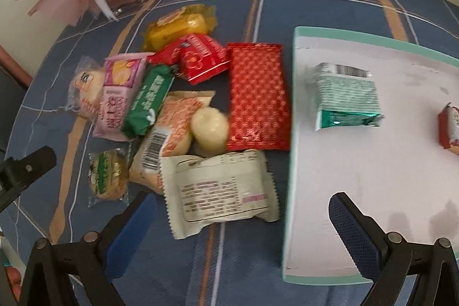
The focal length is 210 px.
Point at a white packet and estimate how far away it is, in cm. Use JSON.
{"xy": [220, 194], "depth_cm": 14.0}
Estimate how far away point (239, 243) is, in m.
0.153
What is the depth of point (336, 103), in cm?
15.6
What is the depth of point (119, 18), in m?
0.338
